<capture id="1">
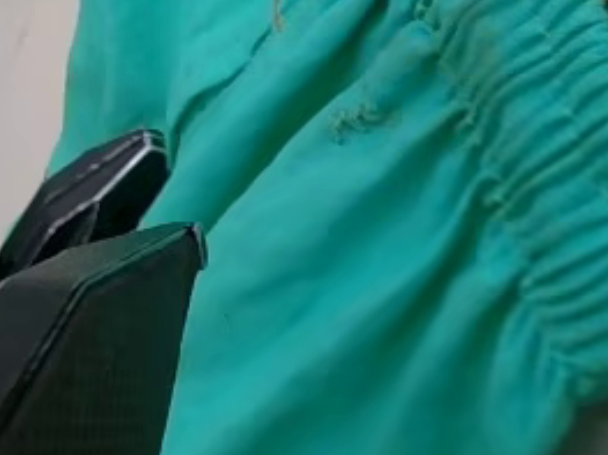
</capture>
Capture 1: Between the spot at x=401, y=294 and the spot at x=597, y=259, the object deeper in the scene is the spot at x=401, y=294.
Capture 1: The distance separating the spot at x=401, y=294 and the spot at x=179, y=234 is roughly 1.3 inches.
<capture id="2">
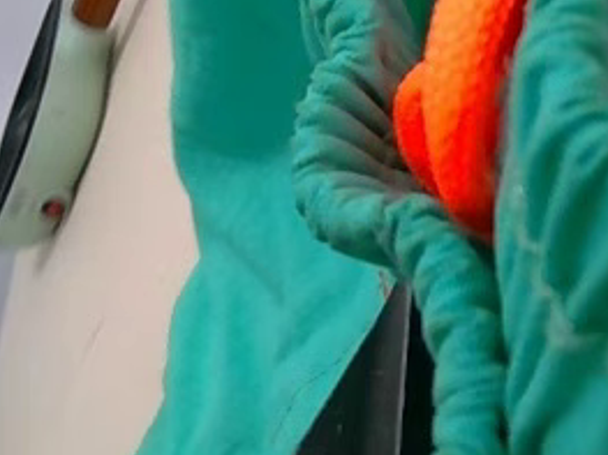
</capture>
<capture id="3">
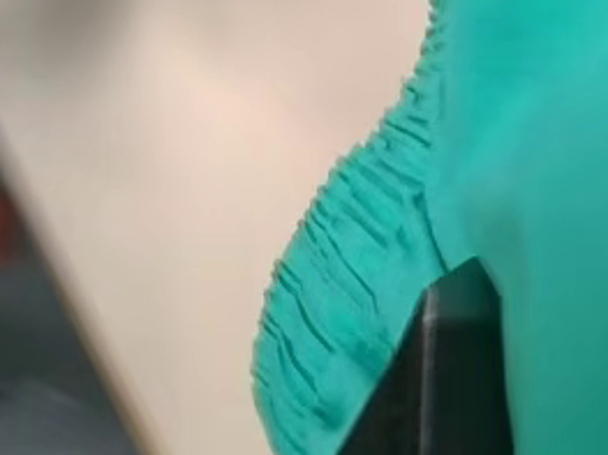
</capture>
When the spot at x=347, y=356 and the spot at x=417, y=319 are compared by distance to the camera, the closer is the spot at x=417, y=319.
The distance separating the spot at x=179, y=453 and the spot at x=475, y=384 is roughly 10.6 inches.
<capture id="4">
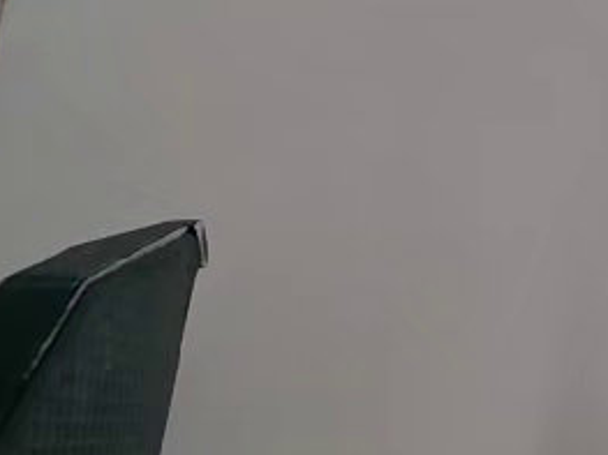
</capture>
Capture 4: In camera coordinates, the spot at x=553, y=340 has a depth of 7.2 inches.
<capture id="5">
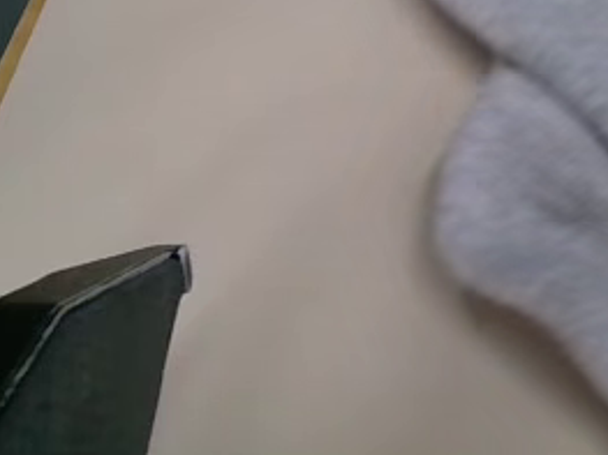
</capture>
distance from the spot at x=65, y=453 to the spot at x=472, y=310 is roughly 3.1 inches
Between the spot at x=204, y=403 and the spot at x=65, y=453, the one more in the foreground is the spot at x=65, y=453.
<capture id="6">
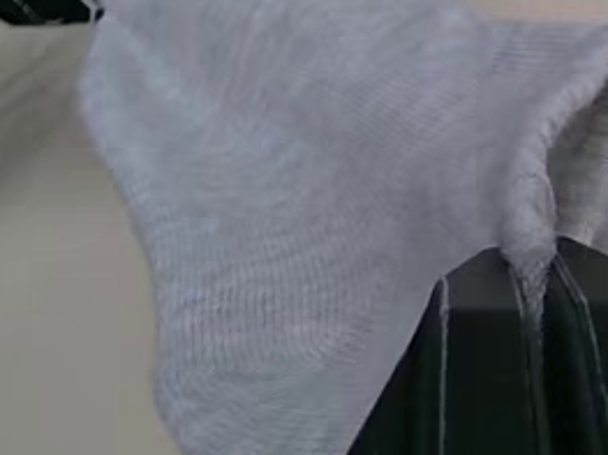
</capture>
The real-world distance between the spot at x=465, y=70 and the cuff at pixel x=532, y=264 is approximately 2.0 inches.
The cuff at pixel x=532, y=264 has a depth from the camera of 3.5 inches.
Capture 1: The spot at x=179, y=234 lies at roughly 3.9 inches from the camera.
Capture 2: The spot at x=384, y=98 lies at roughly 2.9 inches from the camera.
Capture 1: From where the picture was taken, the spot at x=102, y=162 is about 8.9 inches away.
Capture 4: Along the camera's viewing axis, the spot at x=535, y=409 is 6.7 inches out.
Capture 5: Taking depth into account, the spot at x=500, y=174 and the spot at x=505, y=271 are 0.8 inches apart.
